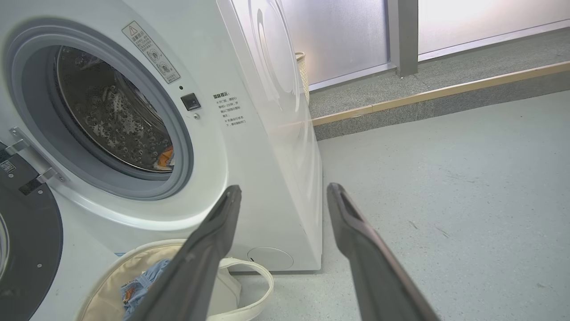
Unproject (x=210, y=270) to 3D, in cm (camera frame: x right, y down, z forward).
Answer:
(-2.4, 3.6, 7.1)

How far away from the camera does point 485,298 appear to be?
0.393m

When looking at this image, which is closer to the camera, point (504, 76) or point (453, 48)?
point (504, 76)

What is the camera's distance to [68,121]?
0.442 meters

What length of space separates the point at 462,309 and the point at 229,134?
52.7 centimetres

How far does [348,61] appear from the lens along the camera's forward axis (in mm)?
1136

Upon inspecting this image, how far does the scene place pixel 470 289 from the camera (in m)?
0.413

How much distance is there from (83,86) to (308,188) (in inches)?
23.18

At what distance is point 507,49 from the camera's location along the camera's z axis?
0.928 meters

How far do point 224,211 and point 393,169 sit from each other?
0.772 m

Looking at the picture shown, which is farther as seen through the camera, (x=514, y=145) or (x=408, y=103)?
(x=408, y=103)

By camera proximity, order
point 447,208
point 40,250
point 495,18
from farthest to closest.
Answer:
point 495,18, point 447,208, point 40,250

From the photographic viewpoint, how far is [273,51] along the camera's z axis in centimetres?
40.4

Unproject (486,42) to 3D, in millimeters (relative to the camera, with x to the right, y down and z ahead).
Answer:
(942, -545, 961)

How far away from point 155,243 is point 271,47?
0.507 m

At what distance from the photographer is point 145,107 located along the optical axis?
0.696m

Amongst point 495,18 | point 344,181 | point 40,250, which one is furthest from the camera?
point 495,18

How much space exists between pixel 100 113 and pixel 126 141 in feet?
0.314

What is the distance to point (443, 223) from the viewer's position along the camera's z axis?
54.0 centimetres

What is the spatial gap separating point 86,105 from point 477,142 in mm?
1157

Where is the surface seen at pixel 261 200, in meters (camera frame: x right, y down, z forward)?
(-0.039, 0.073, 0.393)

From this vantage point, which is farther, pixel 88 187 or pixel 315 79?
pixel 315 79

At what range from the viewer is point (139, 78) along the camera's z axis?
11.76 inches
